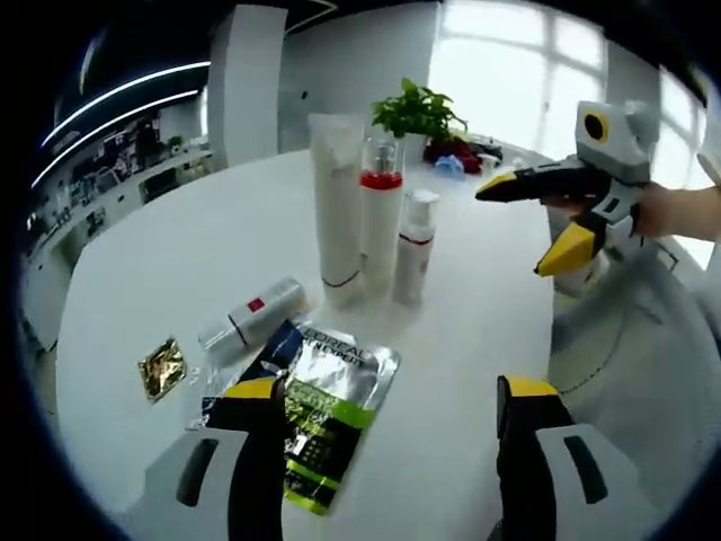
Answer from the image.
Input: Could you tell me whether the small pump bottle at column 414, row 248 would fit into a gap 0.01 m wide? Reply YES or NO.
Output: NO
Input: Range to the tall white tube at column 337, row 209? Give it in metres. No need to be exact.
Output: Somewhere near 0.18 m.
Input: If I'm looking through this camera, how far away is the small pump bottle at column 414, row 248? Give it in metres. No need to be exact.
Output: Roughly 0.22 m.
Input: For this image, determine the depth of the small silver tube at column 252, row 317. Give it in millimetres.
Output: About 195 mm.
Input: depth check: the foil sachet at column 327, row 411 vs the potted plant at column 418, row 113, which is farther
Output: Probably the potted plant.
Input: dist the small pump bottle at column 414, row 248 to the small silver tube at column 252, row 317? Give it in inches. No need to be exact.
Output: About 6 in, straight-line.
